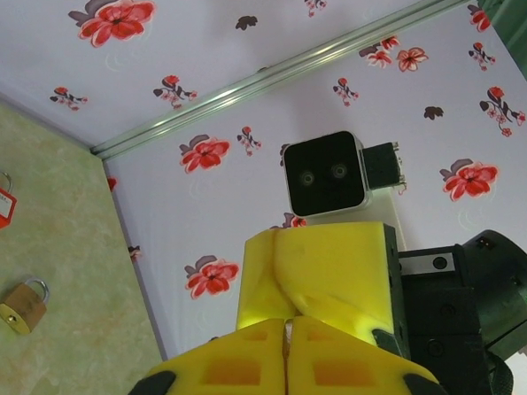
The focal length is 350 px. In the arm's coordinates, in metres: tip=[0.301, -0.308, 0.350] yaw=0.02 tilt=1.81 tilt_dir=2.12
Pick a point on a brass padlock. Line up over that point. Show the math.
Brass padlock: pixel (22, 307)
Going straight down, the gripper lands at: (287, 314)
Gap right in the picture ≈ -0.070 m
Gap up in the picture ≈ 0.300 m
Picture right, in the arm's axes = (cos(yaw), sin(yaw)) = (cos(0.02), sin(0.02)) = (1.000, 0.020)
Picture up, in the arm's axes = (-sin(yaw), cos(yaw)) = (-0.020, 1.000)
Move = gap right × picture right + gap up × picture up = -0.070 × (1.000, 0.020) + 0.300 × (-0.020, 1.000) = (-0.076, 0.299) m
Goal = tip + move = (0.301, -0.308) + (-0.076, 0.299) = (0.225, -0.009) m
Distance to move = √((-0.076)² + 0.299²) = 0.309 m
Already lined up (within 0.02 m)? 0.309 ≥ 0.02, so no
